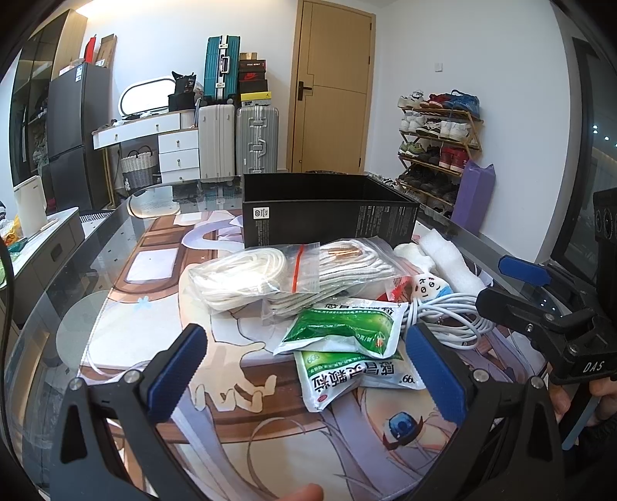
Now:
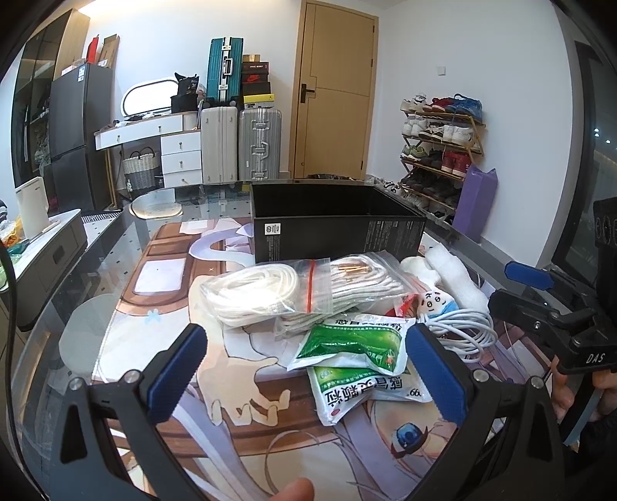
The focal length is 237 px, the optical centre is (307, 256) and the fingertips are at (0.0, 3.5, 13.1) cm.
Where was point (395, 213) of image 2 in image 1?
[387, 198]
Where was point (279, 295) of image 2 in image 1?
[265, 276]
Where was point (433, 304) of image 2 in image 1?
[427, 289]
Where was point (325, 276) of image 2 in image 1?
[314, 260]
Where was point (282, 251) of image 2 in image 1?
[272, 236]
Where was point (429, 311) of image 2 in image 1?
[422, 297]
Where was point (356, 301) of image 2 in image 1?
[345, 284]
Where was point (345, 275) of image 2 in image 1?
[335, 259]
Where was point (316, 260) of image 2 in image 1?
[306, 245]
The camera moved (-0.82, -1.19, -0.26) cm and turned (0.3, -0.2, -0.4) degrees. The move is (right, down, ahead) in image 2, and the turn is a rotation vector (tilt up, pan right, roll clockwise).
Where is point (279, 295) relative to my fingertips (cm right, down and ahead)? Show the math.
Same point in image 1: (265, 276)
Lens distortion: small
Without the rotation = (265, 276) rotated by (-0.3, 0.2, 0.4) degrees = (266, 277)
Parallax in y = 277 - 295 = -18 px
Pixels from centre = 277 - 256 = 21 px
Depth = (focal length × move down - pixels from centre × move ahead) / parallax = (237 × (-1.19) - 21 × (-0.26)) / (-18) = (-282.03 - (-5.46)) / (-18) = -276.57 / (-18) = 15.4 cm
Right of the camera = (x - centre x) × depth / focal length = (279 - 307) × 15.4 / 237 = -1.8 cm
Down from the camera = (y - centre y) × depth / focal length = (295 - 256) × 15.4 / 237 = 2.5 cm
From the fingertips = (right, down, depth) - fingertips = (-1.8, 2.5, 15.4) - (0.0, 3.5, 13.1) = (-1.8, -1.0, 2.3) cm
Is that point where the fingertips would close? no
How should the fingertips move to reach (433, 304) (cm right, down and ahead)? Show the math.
Same point in image 1: (427, 289)
Lens distortion: too large to triangulate
Depth ≈ 18.6 cm
Right of the camera ≈ 11.1 cm
Down from the camera ≈ 4.3 cm
From the fingertips = (right, down, depth) - fingertips = (11.1, 4.3, 18.6) - (0.0, 3.5, 13.1) = (11.1, 0.8, 5.5) cm
Is that point where the fingertips would close? no
